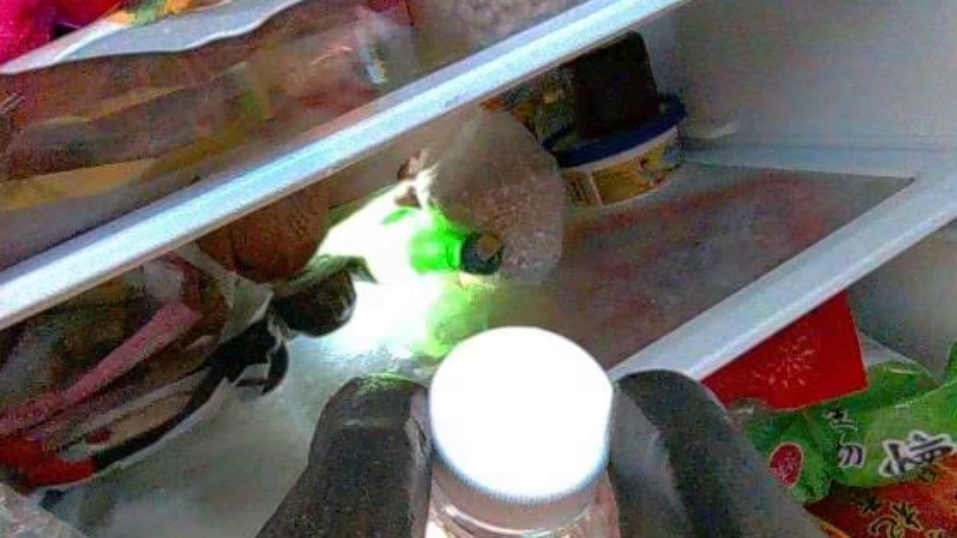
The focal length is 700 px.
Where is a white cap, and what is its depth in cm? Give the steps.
Pixel: (521, 398)
Edge pixels: (521, 328), (521, 528)
Size in pixels = 528 - 328 = 200 px
Real size ≈ 2.8 cm
Depth = focal length * real size / size in pixels = 700 * 2.8 / 200 = 9.8 cm
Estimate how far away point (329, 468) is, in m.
0.073
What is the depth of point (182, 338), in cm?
44.7
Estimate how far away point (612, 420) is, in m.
0.096
